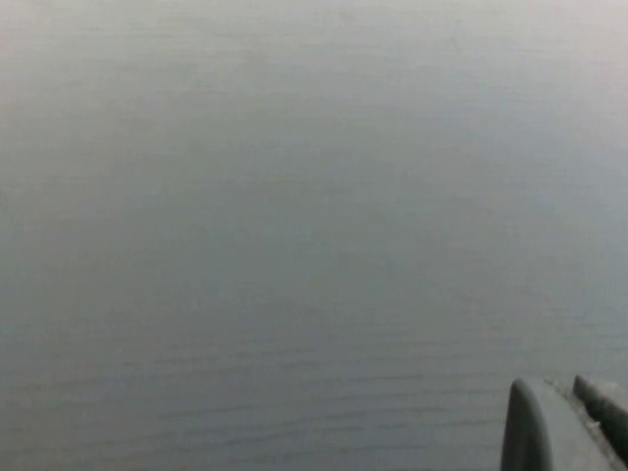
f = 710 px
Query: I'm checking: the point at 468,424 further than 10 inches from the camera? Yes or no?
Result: no
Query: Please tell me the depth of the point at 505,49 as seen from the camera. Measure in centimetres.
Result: 28.5 centimetres
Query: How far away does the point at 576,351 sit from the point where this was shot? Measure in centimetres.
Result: 15.5 centimetres
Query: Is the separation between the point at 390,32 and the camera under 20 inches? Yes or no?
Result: yes
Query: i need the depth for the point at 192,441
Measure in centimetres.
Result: 13.3 centimetres
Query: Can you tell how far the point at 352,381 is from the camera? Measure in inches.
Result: 5.7 inches
